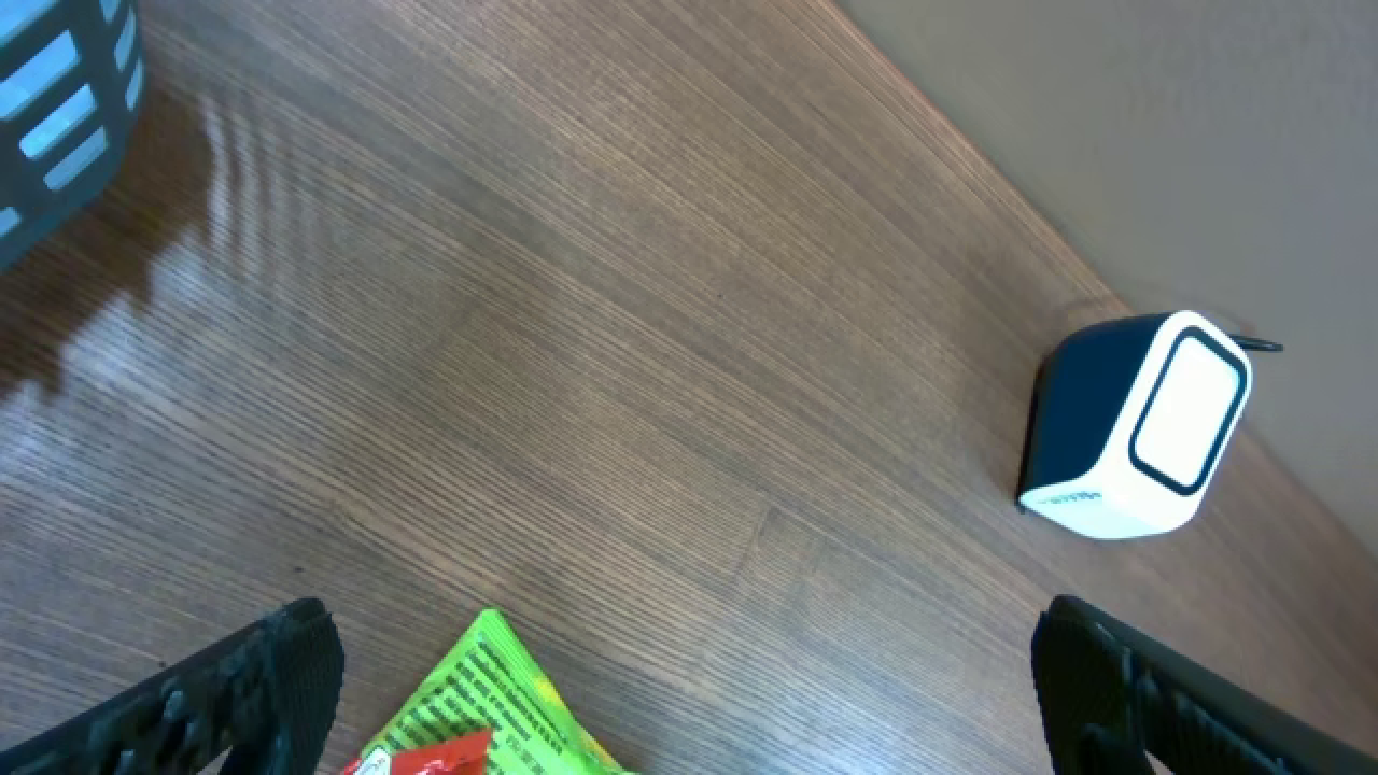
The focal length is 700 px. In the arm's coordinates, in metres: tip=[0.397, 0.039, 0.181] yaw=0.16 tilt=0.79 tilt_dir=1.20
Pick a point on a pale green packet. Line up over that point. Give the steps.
Pale green packet: at (485, 689)
Where the gripper would land: (451, 567)
Offset right in the picture: about 0.008 m
Offset up in the picture: about -0.038 m
Picture right, in the arm's axes = (cos(yaw), sin(yaw)) = (cos(0.16), sin(0.16)) = (0.987, 0.159)
Picture up, in the arm's axes = (-sin(yaw), cos(yaw)) = (-0.159, 0.987)
Move = offset right * picture right + offset up * picture up = 0.008 * (0.987, 0.159) + (-0.038) * (-0.159, 0.987) = (0.014, -0.036) m
New position = tip + move = (0.397, 0.039) + (0.014, -0.036) = (0.411, 0.003) m
Length of the move = sqrt(0.014^2 + (-0.036)^2) = 0.039 m
Already lined up (within 0.02 m)? 0.039 >= 0.02, so no
